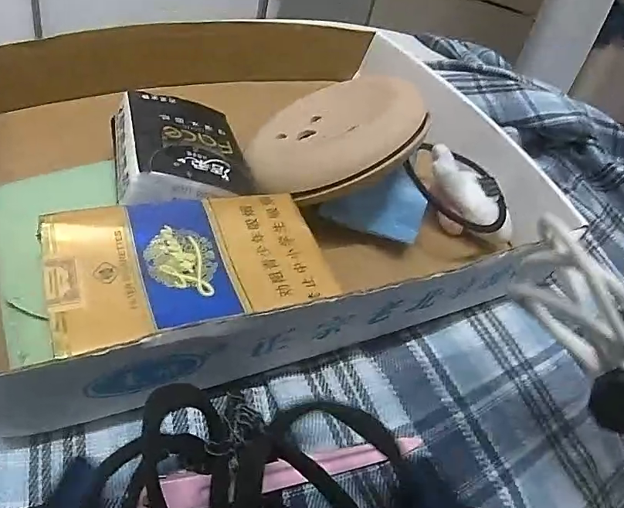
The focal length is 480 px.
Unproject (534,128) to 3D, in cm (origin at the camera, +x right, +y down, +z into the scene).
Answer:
(16.0, -9.4, 30.7)

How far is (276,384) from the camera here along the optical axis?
140 millimetres

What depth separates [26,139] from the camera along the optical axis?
7.40 inches

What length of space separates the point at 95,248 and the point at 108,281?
12mm

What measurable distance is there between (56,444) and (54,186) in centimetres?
9.9

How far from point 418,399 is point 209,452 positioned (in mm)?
78

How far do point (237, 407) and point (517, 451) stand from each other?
100 mm

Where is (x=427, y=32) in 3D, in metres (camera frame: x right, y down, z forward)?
(0.282, -0.531, 1.019)

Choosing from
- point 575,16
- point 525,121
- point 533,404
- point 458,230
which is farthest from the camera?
point 575,16

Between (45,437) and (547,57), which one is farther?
(547,57)

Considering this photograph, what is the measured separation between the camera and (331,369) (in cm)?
14.9

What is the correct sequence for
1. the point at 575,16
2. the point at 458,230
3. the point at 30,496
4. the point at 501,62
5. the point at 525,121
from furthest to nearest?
the point at 575,16
the point at 501,62
the point at 525,121
the point at 458,230
the point at 30,496

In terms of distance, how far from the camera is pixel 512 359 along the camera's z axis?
17.6 cm

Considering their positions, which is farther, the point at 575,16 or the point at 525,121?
the point at 575,16

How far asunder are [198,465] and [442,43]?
464 millimetres

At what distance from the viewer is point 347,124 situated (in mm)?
178

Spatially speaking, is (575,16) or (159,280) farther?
(575,16)

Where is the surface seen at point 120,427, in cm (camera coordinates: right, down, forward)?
(-5.4, 4.8, 11.9)

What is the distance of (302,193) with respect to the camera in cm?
16.7

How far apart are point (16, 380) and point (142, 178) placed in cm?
7.9

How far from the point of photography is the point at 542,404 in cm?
16.4

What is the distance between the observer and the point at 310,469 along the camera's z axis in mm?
110

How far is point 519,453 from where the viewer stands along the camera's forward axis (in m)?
0.146
